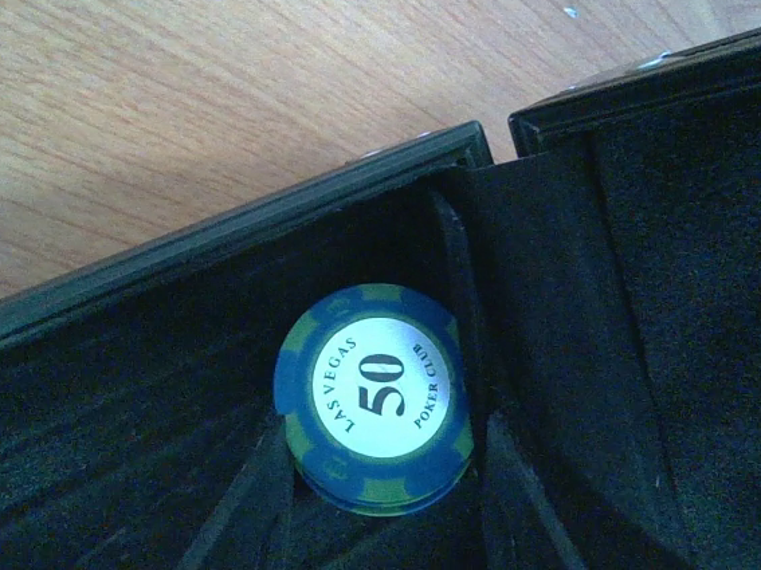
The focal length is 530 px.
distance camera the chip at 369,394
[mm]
I'd say 88 mm.
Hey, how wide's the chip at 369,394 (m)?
0.031 m or so.
